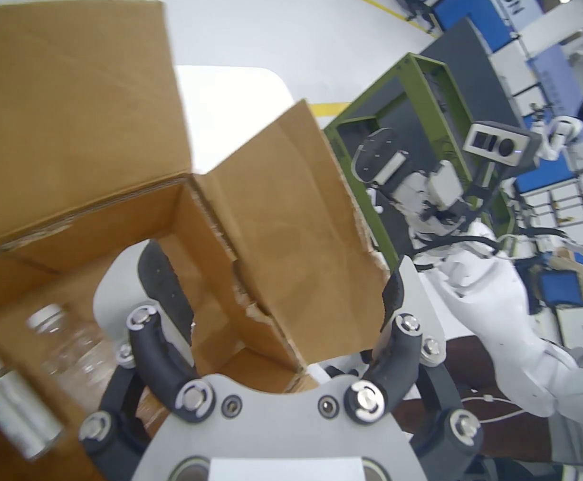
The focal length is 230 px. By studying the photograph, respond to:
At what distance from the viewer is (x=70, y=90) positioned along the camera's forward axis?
0.452 feet

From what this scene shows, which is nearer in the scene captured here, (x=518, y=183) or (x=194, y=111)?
(x=194, y=111)

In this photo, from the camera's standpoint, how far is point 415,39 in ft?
10.694

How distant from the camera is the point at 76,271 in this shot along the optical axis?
10.34 inches

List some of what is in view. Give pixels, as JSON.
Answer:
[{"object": "white tube", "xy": [16, 417]}, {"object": "clear bottle", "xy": [68, 336]}]

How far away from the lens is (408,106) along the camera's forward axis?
953 mm

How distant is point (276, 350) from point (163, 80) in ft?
0.952

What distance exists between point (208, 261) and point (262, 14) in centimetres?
218.0

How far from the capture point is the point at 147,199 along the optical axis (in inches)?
8.40

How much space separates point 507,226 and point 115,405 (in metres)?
1.141

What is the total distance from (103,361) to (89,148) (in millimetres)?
255

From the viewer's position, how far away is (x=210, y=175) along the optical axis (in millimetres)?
223

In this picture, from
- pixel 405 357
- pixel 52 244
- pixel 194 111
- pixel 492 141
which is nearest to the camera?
pixel 405 357

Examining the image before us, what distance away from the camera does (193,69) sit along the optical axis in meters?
0.424

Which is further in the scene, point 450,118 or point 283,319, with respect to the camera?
point 450,118

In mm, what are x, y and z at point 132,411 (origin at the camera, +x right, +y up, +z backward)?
(-53, -57, -68)

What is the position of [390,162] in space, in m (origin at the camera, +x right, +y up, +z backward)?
(0.113, 0.089, -0.263)

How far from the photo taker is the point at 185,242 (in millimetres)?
324
